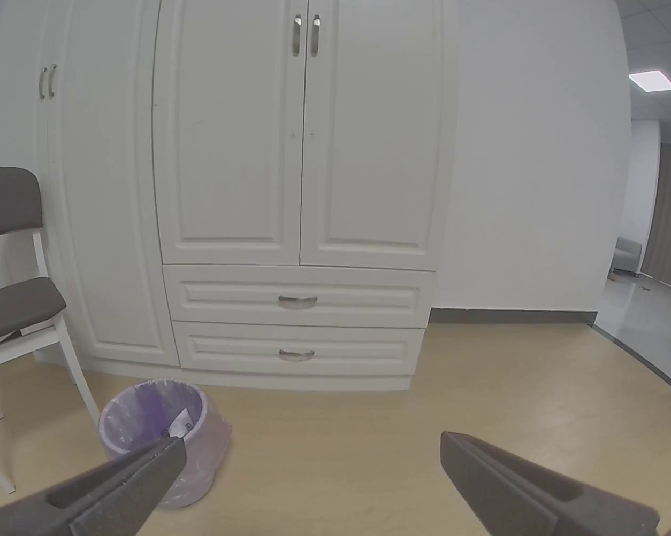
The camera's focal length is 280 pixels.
How far does pixel x=406, y=499 lie from the point of view of this shot in inches? Round it.
21 inches

is the camera less than 10 inches away from pixel x=375, y=215
no

please estimate depth for pixel x=473, y=234
I need it in inches. Round it.
54 inches

Is pixel x=213, y=128 farther from the camera than pixel x=520, y=153?
no

Order pixel x=181, y=524 and pixel x=504, y=106 by distance to the camera: which is closest?
pixel x=181, y=524

